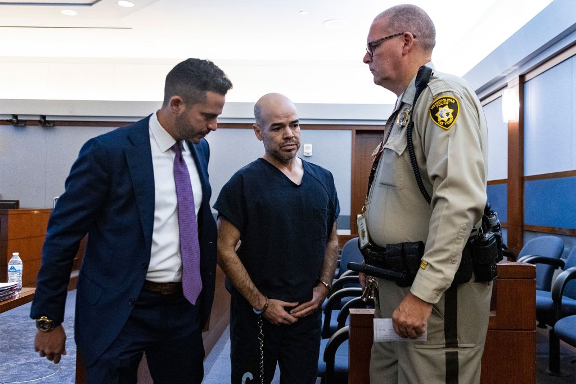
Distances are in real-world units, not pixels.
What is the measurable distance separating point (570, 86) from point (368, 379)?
3.29 meters

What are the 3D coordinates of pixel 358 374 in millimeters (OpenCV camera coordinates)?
(245, 638, 1620)

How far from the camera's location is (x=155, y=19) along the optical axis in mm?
5844

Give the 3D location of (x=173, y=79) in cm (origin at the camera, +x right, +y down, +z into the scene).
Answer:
(-38, -37, 153)

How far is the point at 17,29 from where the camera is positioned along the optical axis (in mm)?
6332

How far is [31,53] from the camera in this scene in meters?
7.26

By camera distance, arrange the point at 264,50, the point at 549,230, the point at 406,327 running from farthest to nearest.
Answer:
1. the point at 264,50
2. the point at 549,230
3. the point at 406,327

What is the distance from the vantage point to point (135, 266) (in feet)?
4.53

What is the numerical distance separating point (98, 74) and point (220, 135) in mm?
2158

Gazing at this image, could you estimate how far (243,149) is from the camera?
708cm

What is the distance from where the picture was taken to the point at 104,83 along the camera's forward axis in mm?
7246

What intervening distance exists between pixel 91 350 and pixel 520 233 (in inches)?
170

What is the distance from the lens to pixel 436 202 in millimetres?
1170

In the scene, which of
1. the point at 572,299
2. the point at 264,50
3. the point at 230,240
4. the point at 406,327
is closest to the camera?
the point at 406,327

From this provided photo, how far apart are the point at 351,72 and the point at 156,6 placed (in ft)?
10.0

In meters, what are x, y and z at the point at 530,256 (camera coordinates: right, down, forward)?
(1.81, 0.48, 3.47)

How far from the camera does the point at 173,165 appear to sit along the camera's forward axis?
1512 millimetres

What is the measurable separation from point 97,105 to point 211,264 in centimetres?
616

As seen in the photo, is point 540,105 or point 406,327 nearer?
point 406,327

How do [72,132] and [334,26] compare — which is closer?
[334,26]

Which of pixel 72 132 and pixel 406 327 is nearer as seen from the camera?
pixel 406 327

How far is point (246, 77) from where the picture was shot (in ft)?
23.3

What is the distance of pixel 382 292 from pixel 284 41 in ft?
18.9
